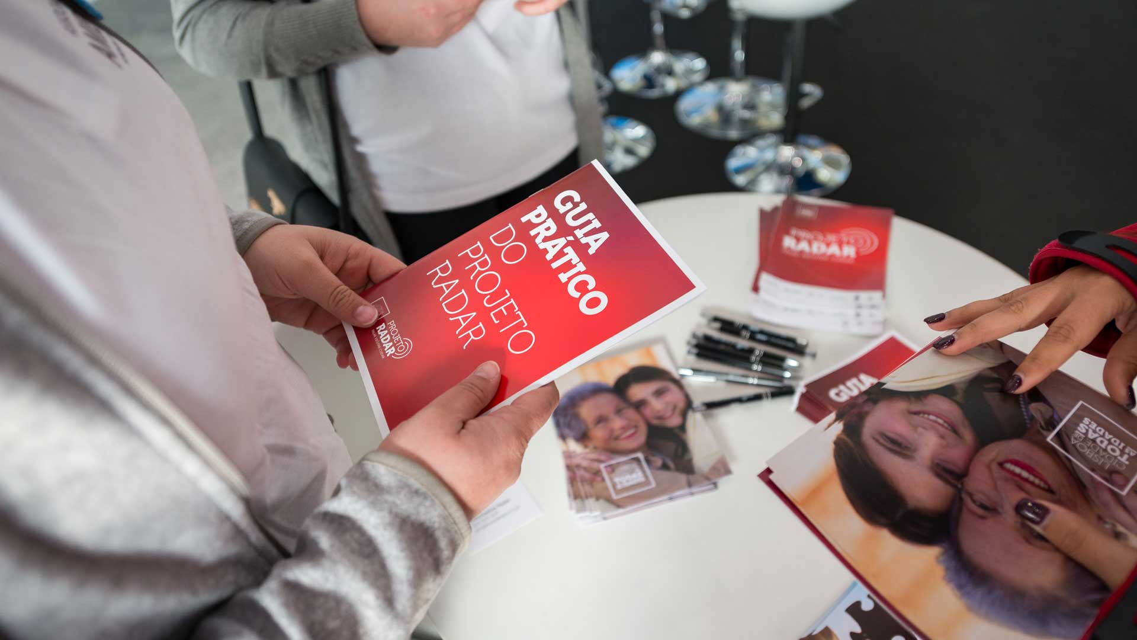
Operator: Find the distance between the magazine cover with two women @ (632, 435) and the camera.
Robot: Along the camera's viewing axis, the magazine cover with two women @ (632, 435) is 93.6 centimeters out.
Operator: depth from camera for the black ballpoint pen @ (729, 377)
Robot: The black ballpoint pen @ (729, 377) appears at a camera distance of 98.9 centimeters.
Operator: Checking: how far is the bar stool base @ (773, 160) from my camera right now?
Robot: In this image, the depth of the bar stool base @ (773, 160) is roughly 234.0 centimeters.
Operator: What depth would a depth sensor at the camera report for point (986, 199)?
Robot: In this image, the depth of point (986, 199) is roughly 207.5 centimeters.
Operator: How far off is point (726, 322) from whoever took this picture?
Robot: As far as I can tell, point (726, 322) is 105.3 centimeters from the camera.
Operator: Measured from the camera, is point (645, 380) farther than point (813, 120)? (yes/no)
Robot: No.
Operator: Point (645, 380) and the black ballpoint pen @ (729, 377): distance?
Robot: Point (645, 380) and the black ballpoint pen @ (729, 377) sit about 10.0 centimeters from each other.
